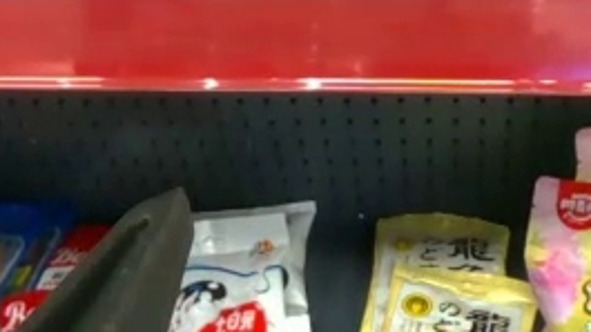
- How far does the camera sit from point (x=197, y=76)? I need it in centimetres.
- Maybe 29.2 cm.
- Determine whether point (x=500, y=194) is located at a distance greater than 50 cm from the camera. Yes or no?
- Yes
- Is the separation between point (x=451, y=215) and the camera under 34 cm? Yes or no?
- No
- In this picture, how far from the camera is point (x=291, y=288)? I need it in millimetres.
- It's roughly 680 mm from the lens.
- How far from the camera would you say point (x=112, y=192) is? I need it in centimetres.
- It's about 82.4 cm away.
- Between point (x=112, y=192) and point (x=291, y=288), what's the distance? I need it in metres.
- The distance is about 0.251 m.
